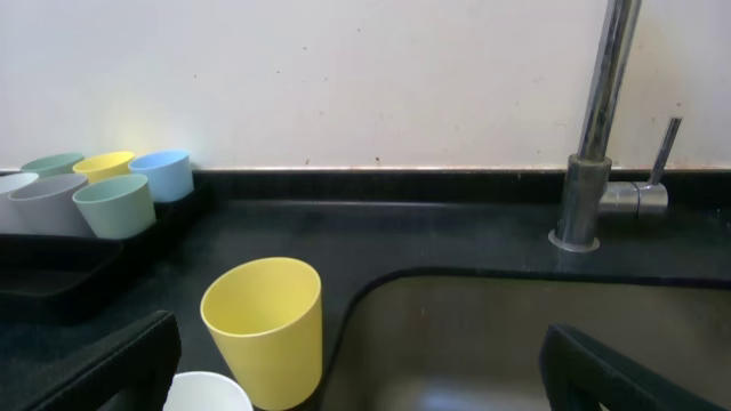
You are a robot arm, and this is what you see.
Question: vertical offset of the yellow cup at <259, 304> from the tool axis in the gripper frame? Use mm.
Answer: Shift 115 millimeters down.

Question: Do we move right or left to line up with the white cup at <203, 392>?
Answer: My answer: left.

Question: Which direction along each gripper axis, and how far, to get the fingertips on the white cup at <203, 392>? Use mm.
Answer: It's 82 millimeters left, 96 millimeters down and 46 millimeters forward in the gripper's frame.

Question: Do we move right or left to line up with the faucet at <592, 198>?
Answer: My answer: right.

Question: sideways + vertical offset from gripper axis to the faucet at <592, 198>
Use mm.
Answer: To center the faucet at <592, 198> on the tool axis, the gripper moves 215 millimeters right and 87 millimeters down.

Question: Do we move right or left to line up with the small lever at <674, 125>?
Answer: My answer: right.

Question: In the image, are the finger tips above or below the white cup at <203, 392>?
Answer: The finger tips appear above the white cup at <203, 392> in the image.

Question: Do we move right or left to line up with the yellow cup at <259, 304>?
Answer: My answer: left.

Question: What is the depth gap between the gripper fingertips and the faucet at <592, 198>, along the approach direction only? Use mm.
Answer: 252 millimeters from the fingertips.

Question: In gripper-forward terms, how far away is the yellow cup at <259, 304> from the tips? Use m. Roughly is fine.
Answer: The yellow cup at <259, 304>: 0.13 meters.

